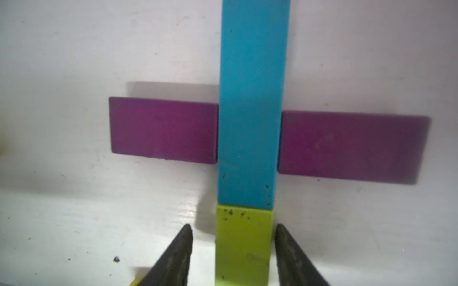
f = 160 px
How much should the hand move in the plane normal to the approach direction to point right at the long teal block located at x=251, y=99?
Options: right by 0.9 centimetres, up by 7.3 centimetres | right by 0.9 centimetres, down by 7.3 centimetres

right by 0.9 centimetres, up by 7.3 centimetres

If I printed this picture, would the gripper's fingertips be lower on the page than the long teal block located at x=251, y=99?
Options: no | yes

yes

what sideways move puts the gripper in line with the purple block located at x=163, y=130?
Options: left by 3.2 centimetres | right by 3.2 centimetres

left by 3.2 centimetres

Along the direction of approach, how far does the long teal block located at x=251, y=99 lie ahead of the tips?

0.6 centimetres

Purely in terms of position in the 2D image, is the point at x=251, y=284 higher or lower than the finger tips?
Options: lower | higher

lower

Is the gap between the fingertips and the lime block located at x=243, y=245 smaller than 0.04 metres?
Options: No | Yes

Yes

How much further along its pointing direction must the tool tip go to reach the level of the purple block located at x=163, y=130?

0.7 centimetres

